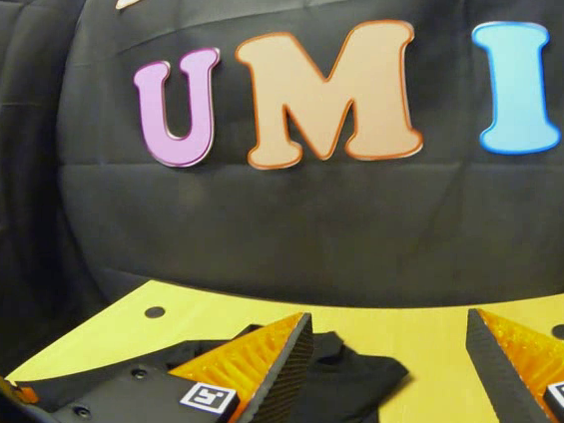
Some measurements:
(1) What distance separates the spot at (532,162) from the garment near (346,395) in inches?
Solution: Between the spot at (532,162) and the garment near (346,395), the distance is 22.2 inches.
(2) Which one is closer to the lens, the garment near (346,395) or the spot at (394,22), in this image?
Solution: When the garment near (346,395) and the spot at (394,22) are compared by distance to the camera, the closer is the garment near (346,395).
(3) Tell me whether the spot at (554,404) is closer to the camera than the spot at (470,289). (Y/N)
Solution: Y
